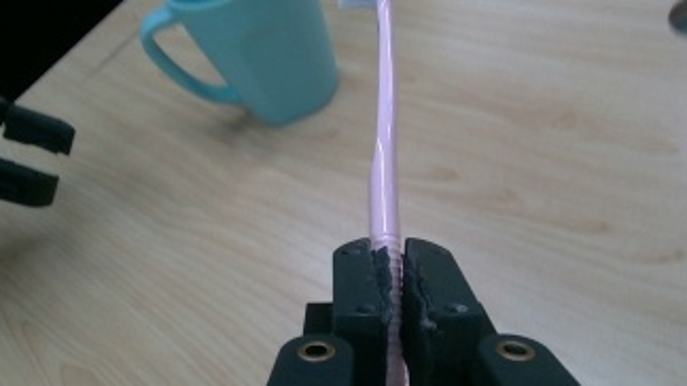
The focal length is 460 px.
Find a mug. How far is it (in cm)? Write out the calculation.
Position in the image: (263, 37)
Edges: (155, 62), (333, 62)
Span in pixels = 333 - 155 = 178 px
Physical span ≈ 11.7 cm
Depth = focal length * physical span / span in pixels = 460 * 11.7 / 178 = 30.2 cm
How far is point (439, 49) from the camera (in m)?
0.32
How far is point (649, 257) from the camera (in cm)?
21.2
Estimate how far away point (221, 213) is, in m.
0.31
